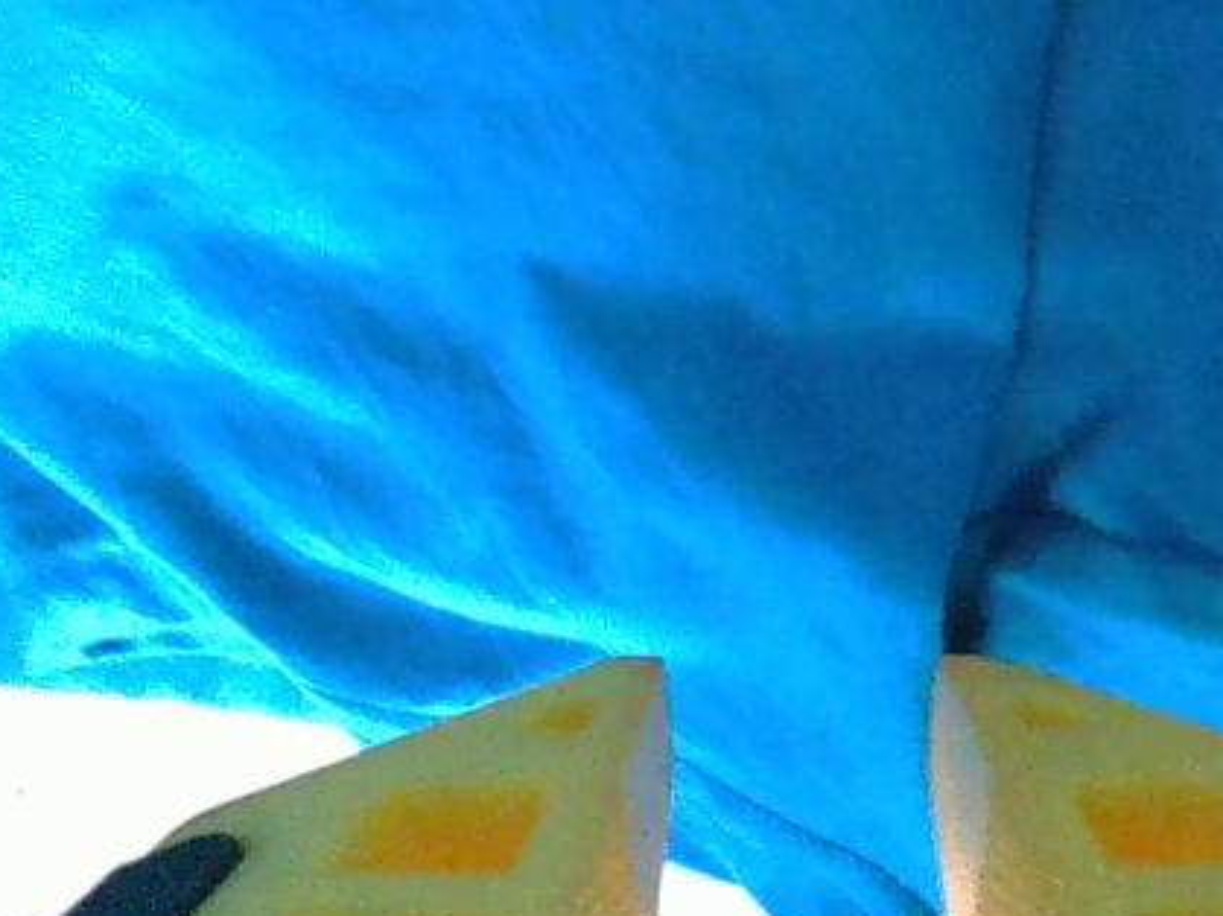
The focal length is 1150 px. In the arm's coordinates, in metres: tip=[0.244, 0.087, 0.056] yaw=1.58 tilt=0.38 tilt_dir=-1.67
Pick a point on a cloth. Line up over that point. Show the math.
Cloth: at (789, 141)
Going straight down, the gripper lands at: (902, 522)
Offset right in the picture ~ -0.015 m
Offset up in the picture ~ 0.037 m
Picture right, in the arm's axes = (cos(yaw), sin(yaw)) = (cos(1.58), sin(1.58)) = (-0.009, 1.000)
Picture up, in the arm's axes = (-sin(yaw), cos(yaw)) = (-1.000, -0.009)
Move = offset right * picture right + offset up * picture up = -0.015 * (-0.009, 1.000) + 0.037 * (-1.000, -0.009) = (-0.037, -0.015) m
New position = tip + move = (0.244, 0.087) + (-0.037, -0.015) = (0.207, 0.072) m
Distance to move = sqrt((-0.037)**2 + (-0.015)**2) = 0.040 m
Lined up to begin with (within 0.02 m)? 0.040 >= 0.02, so no
